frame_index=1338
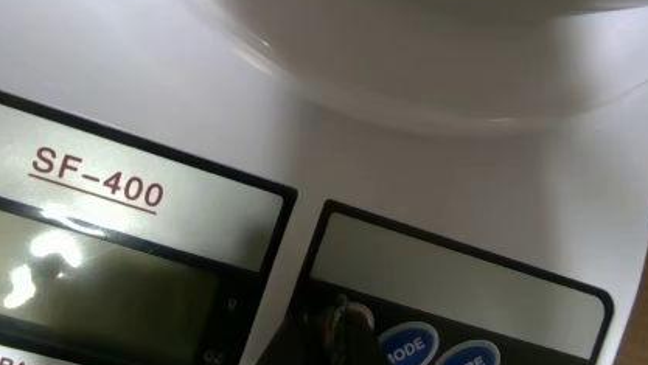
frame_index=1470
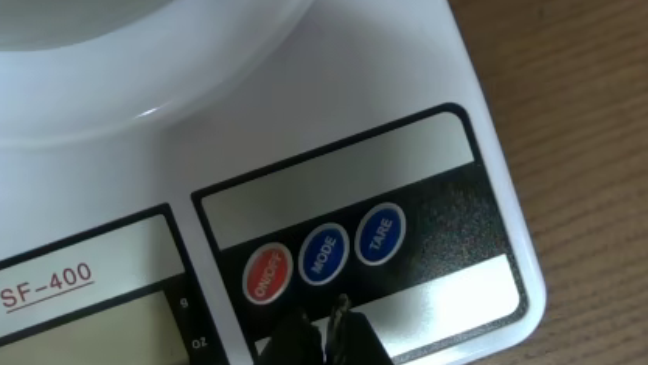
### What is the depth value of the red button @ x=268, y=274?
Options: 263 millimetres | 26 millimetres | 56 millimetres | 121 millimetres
121 millimetres

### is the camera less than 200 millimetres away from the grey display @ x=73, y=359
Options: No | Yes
Yes

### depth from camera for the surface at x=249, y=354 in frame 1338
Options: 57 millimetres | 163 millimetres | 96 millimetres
96 millimetres

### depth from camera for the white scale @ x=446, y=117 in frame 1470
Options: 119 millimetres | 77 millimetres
119 millimetres

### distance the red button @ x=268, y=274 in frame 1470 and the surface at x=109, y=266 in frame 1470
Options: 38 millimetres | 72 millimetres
38 millimetres

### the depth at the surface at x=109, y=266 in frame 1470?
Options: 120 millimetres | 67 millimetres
120 millimetres

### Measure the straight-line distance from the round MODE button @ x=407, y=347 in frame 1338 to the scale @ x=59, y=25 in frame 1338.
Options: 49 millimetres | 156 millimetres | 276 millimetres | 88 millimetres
88 millimetres

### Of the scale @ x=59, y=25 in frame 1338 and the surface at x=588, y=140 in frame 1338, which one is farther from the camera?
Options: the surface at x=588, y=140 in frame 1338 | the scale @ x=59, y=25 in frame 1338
the surface at x=588, y=140 in frame 1338

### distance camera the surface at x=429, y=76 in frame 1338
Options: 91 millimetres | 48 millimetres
91 millimetres

